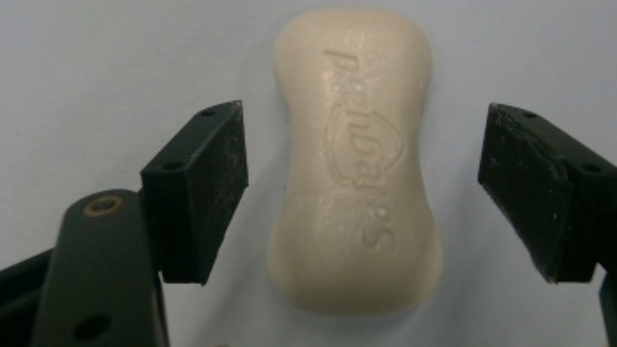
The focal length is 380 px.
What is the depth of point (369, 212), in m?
0.106
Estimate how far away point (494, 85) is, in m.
0.148
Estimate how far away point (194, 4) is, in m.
0.146
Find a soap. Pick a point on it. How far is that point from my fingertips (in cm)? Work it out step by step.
Where the fingertips would meet: at (357, 121), depth ≈ 10.8 cm
Soap: at (355, 247), depth ≈ 10.4 cm
Forward = object depth − fingertip depth = 10.4 − 10.8 = -0.4 cm
Right of the fingertips ≈ -0.1 cm
Down from the fingertips ≈ 3.5 cm
Distance = √(forward² + right² + down²) = √((-0.4)² + (-0.1)² + 3.5²) = 3.5 cm
